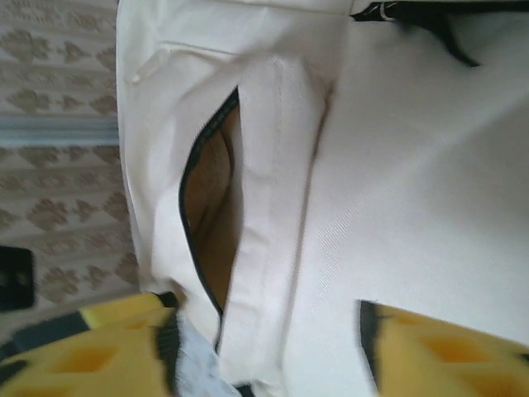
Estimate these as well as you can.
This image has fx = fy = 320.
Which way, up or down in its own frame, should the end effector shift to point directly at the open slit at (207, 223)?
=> Go down.
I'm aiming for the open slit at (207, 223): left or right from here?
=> Left.
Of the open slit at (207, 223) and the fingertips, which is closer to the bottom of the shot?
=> The fingertips are nearer the bottom of the shot than the open slit at (207, 223).
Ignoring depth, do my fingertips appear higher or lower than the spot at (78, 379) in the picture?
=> The fingertips are higher in the picture.
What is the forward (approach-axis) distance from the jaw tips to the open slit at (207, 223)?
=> Something like 5.2 inches.
